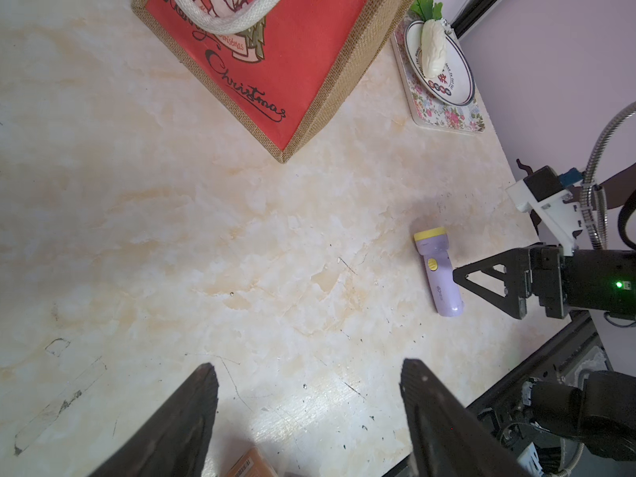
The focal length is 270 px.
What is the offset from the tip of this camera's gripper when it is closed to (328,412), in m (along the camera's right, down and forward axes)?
(0.015, 0.136, 0.209)

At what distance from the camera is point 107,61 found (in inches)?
10.88

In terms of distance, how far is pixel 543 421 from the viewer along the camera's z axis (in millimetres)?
419

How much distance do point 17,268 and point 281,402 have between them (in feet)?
0.855

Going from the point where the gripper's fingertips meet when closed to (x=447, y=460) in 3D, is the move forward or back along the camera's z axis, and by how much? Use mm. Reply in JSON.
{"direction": "back", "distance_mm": 22}

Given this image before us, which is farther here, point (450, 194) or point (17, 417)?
point (450, 194)

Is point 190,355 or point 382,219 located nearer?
point 190,355

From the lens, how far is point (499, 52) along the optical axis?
2.273 feet

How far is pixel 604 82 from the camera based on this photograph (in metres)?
0.555

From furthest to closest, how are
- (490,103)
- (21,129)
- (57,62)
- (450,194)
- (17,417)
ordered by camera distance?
(490,103), (450,194), (57,62), (21,129), (17,417)

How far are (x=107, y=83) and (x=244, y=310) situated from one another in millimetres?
272

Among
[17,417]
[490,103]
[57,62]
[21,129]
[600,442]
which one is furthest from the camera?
[490,103]

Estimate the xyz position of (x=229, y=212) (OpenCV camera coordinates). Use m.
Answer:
(-0.102, -0.029, 0.304)

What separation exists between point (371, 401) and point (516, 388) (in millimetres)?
281

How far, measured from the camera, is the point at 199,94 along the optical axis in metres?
0.318

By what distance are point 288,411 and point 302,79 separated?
1.043ft

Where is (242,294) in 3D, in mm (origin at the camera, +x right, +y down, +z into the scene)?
(-83, 57, 290)

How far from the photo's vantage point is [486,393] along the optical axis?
0.428m

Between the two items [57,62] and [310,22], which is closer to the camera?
[310,22]

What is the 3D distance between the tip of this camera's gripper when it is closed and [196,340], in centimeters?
20.5

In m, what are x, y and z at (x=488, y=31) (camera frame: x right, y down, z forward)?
(0.451, -0.515, 0.708)

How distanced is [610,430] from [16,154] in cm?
70.0

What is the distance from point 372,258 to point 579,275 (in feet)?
0.704

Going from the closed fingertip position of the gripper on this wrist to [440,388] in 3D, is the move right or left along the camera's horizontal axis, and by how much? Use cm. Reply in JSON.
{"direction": "right", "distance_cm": 4.0}

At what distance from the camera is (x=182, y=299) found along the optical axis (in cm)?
26.1

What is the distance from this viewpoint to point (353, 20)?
19.6 cm

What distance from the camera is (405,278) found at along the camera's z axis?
406 millimetres
